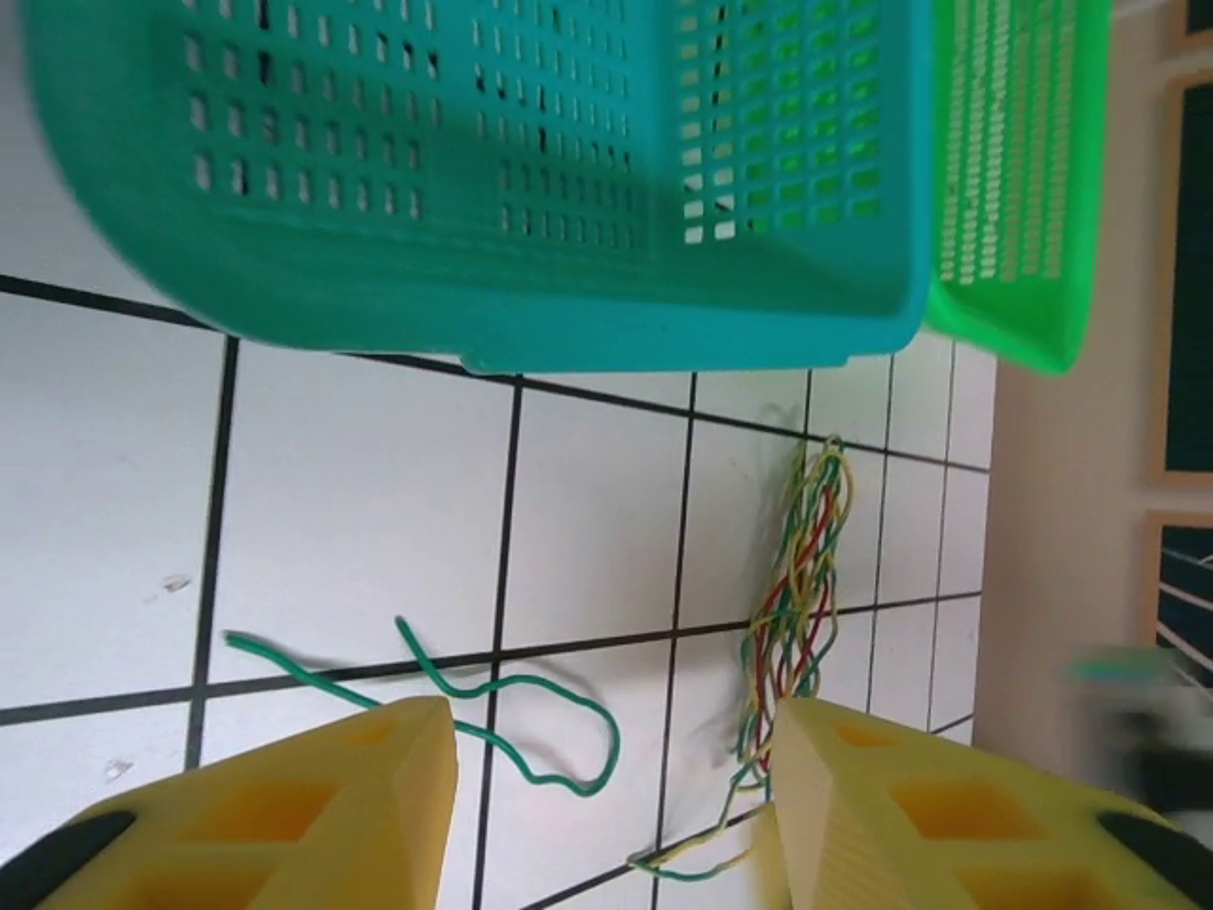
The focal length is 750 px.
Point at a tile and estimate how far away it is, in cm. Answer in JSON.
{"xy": [107, 397], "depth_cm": 18.5}
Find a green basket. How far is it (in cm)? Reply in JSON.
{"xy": [1020, 65], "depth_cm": 47.2}
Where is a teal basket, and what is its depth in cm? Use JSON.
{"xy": [506, 184], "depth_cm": 26.5}
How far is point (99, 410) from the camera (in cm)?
18.4
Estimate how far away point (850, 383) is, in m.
0.447
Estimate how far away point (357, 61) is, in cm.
22.4
